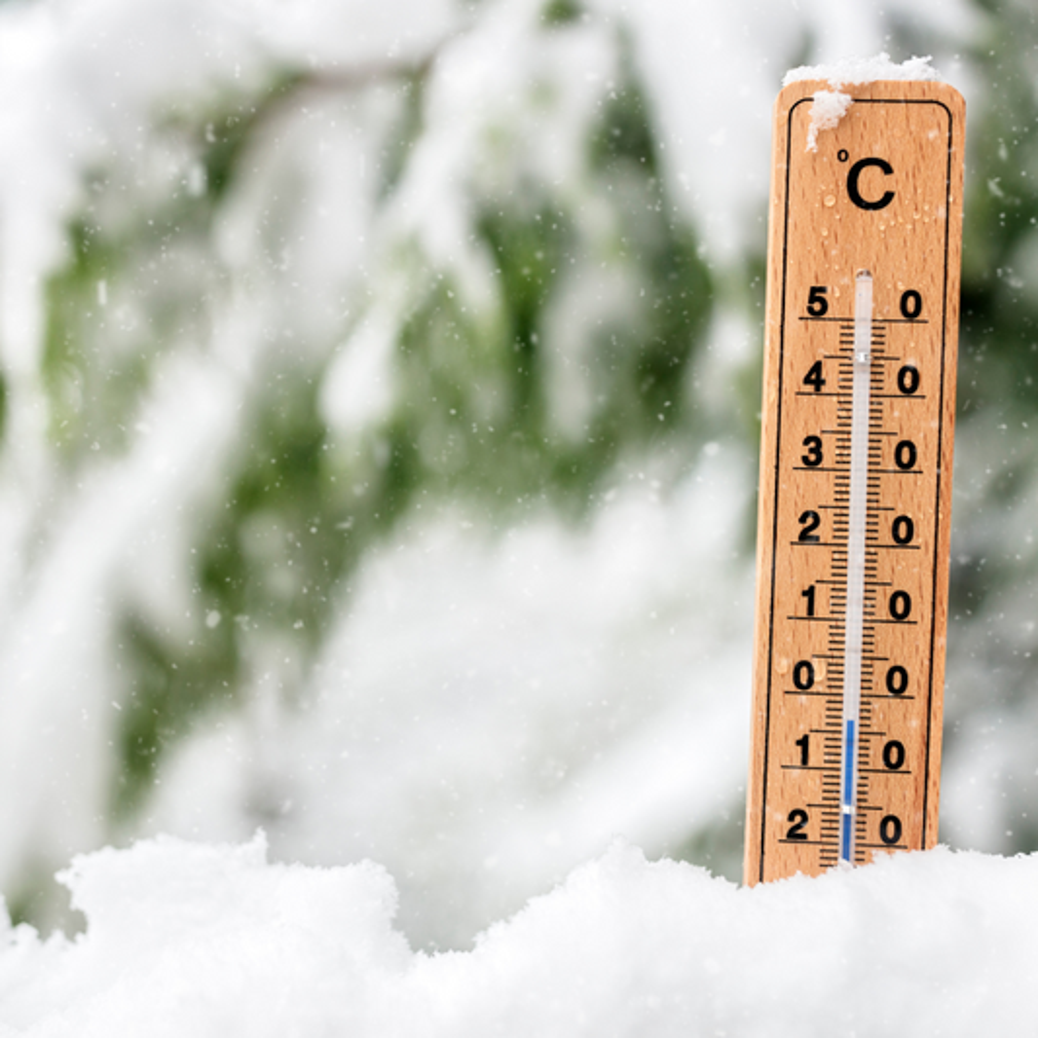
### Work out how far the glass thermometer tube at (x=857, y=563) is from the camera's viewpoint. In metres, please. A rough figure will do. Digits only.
0.28

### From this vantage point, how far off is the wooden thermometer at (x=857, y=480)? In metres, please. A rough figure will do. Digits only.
0.28

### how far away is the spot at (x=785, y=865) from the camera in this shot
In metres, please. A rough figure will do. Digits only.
0.29

